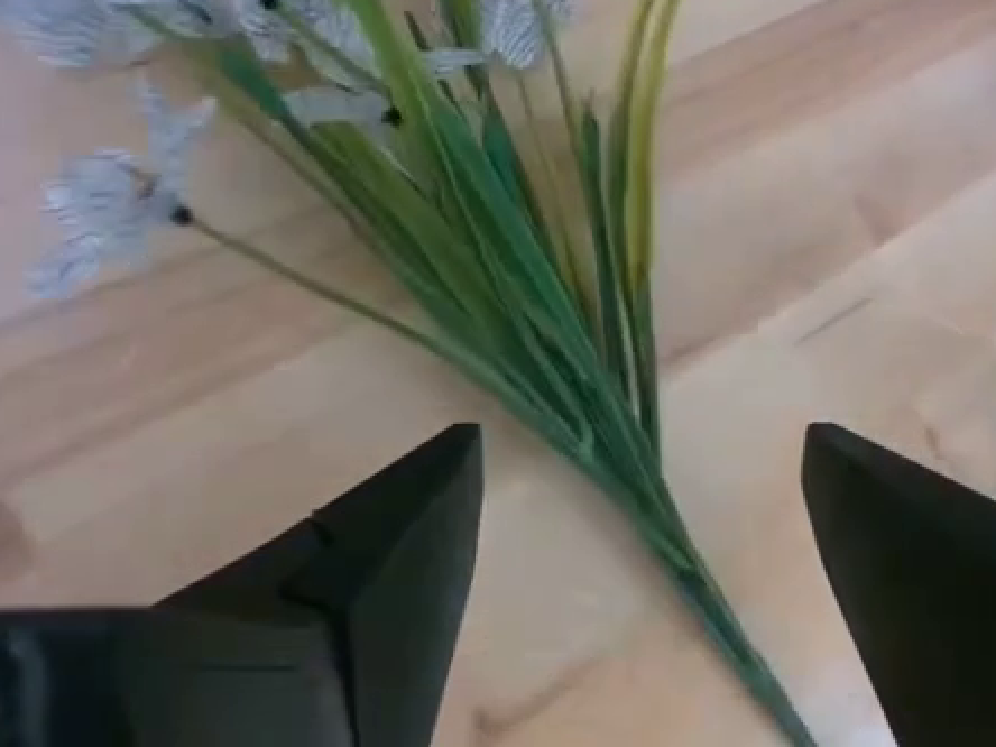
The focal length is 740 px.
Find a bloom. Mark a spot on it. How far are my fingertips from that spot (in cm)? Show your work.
Where the fingertips would meet: at (665, 463), depth ≈ 10.9 cm
Bloom: at (115, 194), depth ≈ 13.2 cm
Ahead = object depth - fingertip depth = 13.2 - 10.9 = 2.3 cm
Right of the fingertips ≈ -9.7 cm
Down from the fingertips ≈ -4.4 cm
Distance = √(ahead² + right² + down²) = √(2.3² + (-9.7)² + (-4.4)²) = 10.9 cm
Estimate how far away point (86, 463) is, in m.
0.125
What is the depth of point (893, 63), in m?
0.240
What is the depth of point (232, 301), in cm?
13.9
